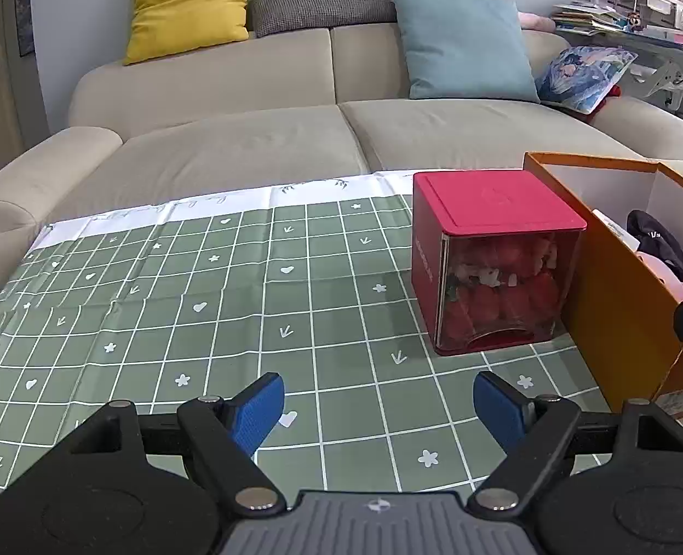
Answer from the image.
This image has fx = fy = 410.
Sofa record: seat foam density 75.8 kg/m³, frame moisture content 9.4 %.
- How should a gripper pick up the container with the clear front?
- Grip it gently but firmly by its opposite sides and keep it upright, so the clear front isn't pressed hard and the contents don't shift.
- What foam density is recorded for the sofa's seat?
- The sofa's seat foam density is recorded as 75.8 kg/m³.
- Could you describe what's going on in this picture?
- A black gripper with blue pads is held open over a surface covered by a green cloth with white grid lines, hearts and flowers. A red-lidded container with a clear front and an open orange-brown box stand on the right. Behind them is a beige sofa with several cushions, and there is a cluttered surface in the far right corner.
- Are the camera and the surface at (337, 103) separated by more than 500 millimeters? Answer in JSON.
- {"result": true}
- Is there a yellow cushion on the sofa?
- Yes, a yellow cushion rests on the sofa's backrest at the left.
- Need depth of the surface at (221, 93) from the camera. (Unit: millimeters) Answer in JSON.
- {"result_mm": 1169}
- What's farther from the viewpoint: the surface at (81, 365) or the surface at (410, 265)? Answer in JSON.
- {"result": "surface at (410, 265)"}
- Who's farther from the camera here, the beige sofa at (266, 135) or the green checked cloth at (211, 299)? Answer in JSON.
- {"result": "beige sofa"}
